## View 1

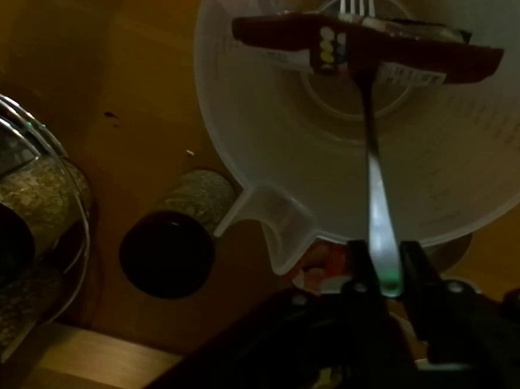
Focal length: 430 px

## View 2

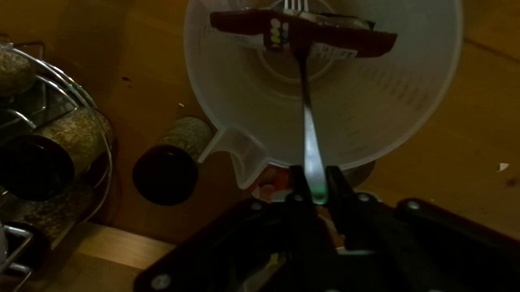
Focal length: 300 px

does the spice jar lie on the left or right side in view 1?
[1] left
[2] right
1
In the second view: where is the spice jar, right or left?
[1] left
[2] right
1
